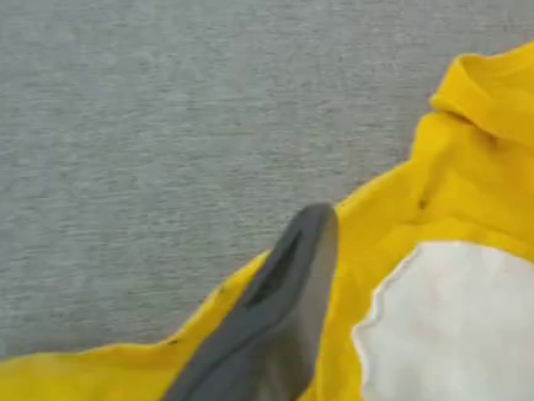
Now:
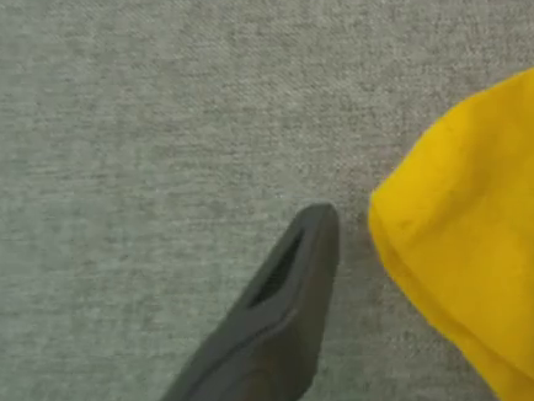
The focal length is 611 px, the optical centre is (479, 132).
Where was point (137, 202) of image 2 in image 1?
[11, 110]
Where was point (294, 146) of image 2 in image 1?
[110, 84]
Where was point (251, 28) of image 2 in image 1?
[90, 27]
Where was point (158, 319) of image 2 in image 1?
[19, 163]
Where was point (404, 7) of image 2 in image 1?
[185, 19]
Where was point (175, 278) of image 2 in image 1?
[32, 145]
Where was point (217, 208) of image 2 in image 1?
[60, 112]
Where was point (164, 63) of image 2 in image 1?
[33, 44]
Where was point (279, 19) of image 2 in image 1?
[108, 23]
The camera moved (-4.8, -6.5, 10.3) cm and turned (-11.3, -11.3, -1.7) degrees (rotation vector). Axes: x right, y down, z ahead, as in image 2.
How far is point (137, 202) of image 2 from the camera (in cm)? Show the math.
Same point in image 1: (11, 110)
Lens distortion: too large to triangulate
Depth by eye ≈ 11.3 cm
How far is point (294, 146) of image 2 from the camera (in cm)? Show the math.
Same point in image 1: (110, 84)
Lens distortion: small
Corrected for the turn = (110, 84) rotated by (11.3, 11.3, 1.7) degrees = (252, -40)
Shift in y = -40 - 146 = -186 px
Pixels from centre = -40 - 132 = -172 px
Depth = (focal length · move down - pixels from centre · move ahead) / shift = (611 · (-6.5) - (-172) · 10.3) / (-186) = (-3971.5 - (-1771.6)) / (-186) = -2199.9 / (-186) = 11.8 cm
